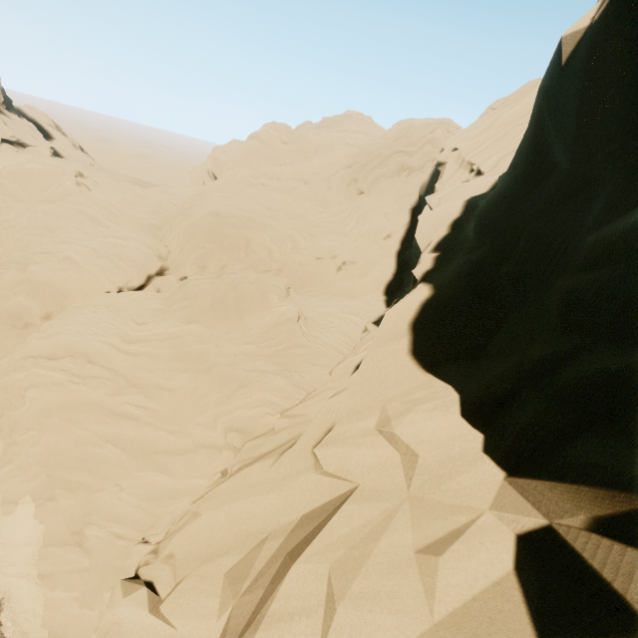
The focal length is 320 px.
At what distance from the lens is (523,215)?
4551mm

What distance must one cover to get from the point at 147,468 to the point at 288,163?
92.9 feet

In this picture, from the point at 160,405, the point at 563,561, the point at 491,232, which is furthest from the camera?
the point at 160,405

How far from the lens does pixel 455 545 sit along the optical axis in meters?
3.32

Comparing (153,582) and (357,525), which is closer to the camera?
(357,525)

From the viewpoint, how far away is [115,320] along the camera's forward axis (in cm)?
2122

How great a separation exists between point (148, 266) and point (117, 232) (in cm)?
468

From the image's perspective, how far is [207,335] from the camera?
66.3 ft

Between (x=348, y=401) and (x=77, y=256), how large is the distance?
26.1 meters

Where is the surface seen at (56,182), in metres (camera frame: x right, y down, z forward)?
(-25.58, -13.25, 31.06)

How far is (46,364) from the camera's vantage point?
1850cm

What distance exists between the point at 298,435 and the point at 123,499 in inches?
581

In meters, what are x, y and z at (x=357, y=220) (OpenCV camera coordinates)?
(3.38, -8.66, 28.12)

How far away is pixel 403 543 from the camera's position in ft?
11.9

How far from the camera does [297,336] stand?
19219 millimetres

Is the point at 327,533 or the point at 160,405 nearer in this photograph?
the point at 327,533

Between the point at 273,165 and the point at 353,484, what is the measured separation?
105 feet

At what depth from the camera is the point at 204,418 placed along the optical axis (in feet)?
58.7

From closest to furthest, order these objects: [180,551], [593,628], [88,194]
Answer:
[593,628] → [180,551] → [88,194]

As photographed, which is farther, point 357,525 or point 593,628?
point 357,525

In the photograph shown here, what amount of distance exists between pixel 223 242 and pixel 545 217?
2549 cm

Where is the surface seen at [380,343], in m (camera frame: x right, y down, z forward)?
(1.18, 0.47, 6.16)

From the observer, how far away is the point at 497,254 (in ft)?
15.9
